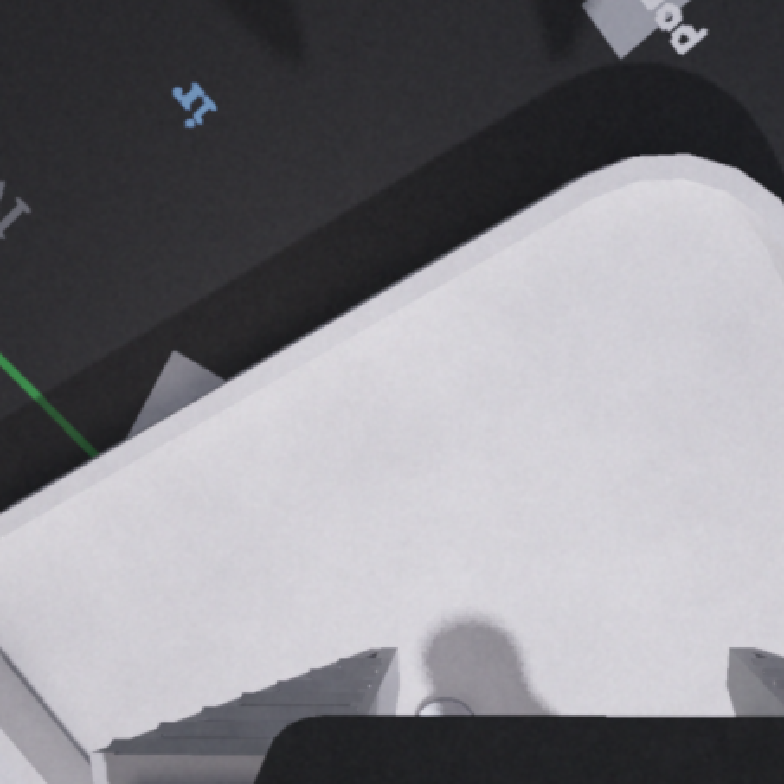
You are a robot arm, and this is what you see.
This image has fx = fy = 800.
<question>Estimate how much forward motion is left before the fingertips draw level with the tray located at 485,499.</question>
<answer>3.9in</answer>
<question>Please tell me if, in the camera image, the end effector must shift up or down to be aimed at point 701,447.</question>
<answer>up</answer>
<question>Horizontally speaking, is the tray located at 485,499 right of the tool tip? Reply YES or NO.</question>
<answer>NO</answer>
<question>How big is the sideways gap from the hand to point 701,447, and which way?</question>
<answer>right by 1.9in</answer>
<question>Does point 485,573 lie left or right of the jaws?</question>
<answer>left</answer>
